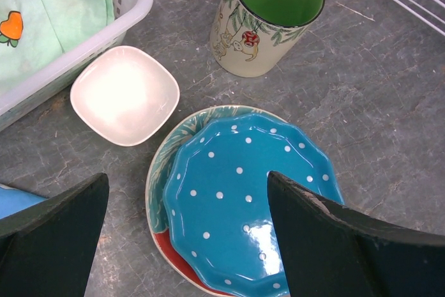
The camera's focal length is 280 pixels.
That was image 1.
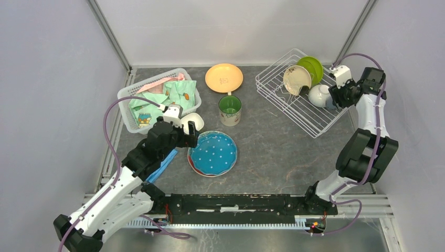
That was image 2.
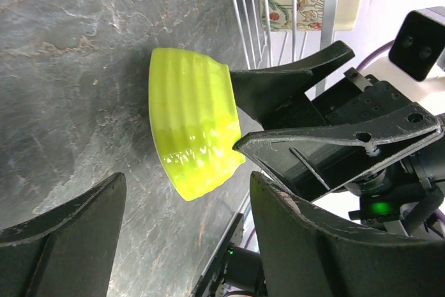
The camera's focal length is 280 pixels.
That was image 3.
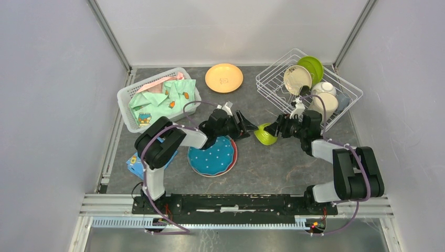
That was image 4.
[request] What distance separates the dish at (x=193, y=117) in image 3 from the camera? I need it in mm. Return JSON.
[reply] {"estimate_mm": 162}
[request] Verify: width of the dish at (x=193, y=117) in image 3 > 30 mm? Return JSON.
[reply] {"estimate": true}
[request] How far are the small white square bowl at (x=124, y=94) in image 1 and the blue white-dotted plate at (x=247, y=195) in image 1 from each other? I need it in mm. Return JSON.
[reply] {"estimate_mm": 181}
